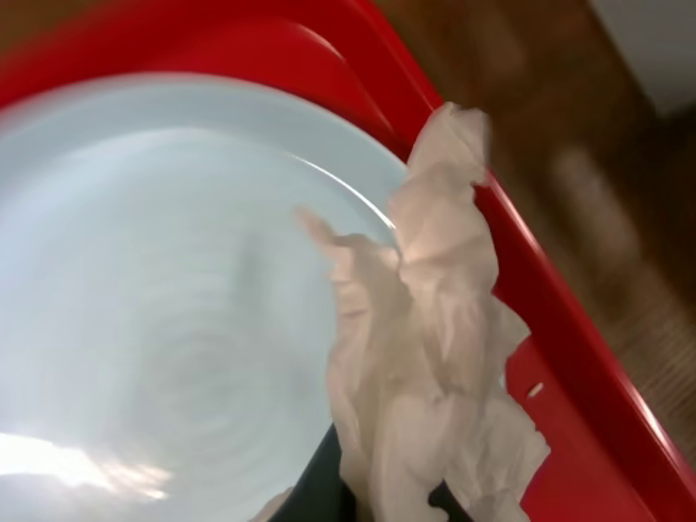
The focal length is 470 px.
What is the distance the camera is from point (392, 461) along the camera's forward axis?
0.222 ft

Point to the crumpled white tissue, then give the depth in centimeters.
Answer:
(419, 361), 7.7 centimeters

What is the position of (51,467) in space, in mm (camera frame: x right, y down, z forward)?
(-88, 62, 145)

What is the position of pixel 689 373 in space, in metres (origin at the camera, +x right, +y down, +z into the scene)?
(0.129, 0.043, 0.169)

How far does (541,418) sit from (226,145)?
0.460 ft

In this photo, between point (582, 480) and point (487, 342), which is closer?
point (487, 342)

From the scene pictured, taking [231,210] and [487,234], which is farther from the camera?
[231,210]

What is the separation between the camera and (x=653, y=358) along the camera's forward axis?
168mm

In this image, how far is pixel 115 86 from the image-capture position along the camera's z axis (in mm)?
138

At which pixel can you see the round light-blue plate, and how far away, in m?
(131, 290), 0.150 m

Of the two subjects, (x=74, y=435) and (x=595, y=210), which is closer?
(x=74, y=435)

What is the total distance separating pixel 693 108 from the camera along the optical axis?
17.9 centimetres

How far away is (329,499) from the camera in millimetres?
60

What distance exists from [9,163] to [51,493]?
0.10 metres

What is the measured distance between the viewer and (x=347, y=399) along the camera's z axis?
0.08 m

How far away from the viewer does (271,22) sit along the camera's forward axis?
16.3 centimetres

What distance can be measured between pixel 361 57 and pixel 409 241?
9.5 centimetres

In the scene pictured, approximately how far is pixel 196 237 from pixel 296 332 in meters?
0.04

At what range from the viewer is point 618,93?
0.18 metres
